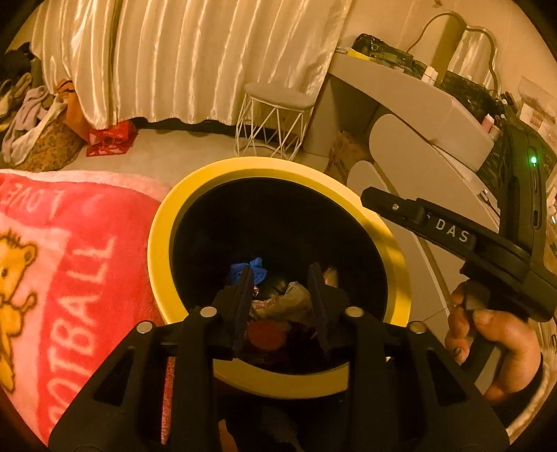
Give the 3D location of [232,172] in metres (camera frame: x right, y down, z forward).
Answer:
(-0.054, -0.058, 0.244)

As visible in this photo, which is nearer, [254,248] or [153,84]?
[254,248]

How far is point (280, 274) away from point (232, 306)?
12.60 inches

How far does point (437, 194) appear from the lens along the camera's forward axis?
394 millimetres

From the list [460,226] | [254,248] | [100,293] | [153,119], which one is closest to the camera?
[460,226]

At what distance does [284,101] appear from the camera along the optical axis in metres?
0.865

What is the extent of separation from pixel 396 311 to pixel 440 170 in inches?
15.21

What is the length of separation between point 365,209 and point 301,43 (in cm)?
111.1

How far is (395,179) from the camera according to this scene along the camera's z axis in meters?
0.543

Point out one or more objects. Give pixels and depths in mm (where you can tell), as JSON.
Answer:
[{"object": "blue scrap", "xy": [255, 266]}, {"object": "red candy tube", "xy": [266, 332], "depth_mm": 300}, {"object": "white wire stool", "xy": [275, 118]}]

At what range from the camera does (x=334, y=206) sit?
291 mm

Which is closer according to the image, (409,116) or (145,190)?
(145,190)

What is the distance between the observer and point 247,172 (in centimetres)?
25.7

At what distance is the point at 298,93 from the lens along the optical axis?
100.0 centimetres

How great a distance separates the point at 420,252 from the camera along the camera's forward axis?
16.95 inches

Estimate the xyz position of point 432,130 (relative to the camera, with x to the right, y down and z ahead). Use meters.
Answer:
(0.382, -0.226, 0.398)

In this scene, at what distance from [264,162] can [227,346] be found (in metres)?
0.239

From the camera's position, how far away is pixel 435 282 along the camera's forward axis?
1.232 ft
